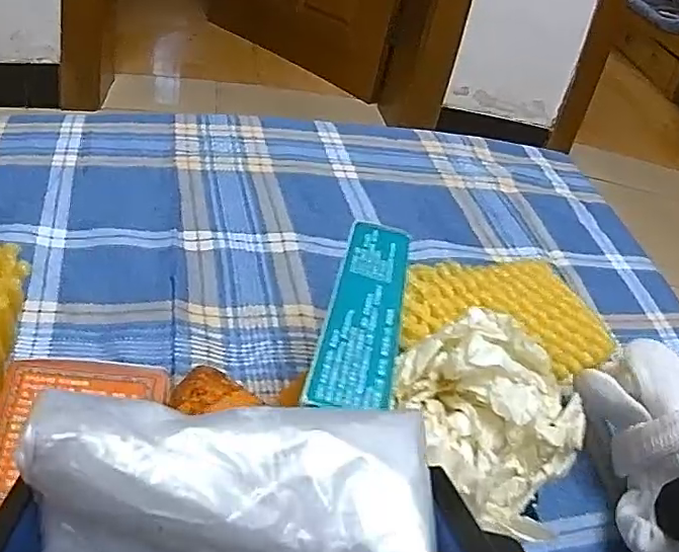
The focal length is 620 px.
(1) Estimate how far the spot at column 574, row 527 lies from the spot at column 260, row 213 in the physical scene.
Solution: Roughly 199 mm
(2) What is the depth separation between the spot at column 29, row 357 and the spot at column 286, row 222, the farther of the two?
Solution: Roughly 93 mm
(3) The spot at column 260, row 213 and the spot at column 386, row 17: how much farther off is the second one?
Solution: Roughly 1372 mm
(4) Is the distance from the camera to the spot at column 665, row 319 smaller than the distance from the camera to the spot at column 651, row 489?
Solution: No
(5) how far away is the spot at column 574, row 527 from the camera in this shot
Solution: Roughly 203 mm
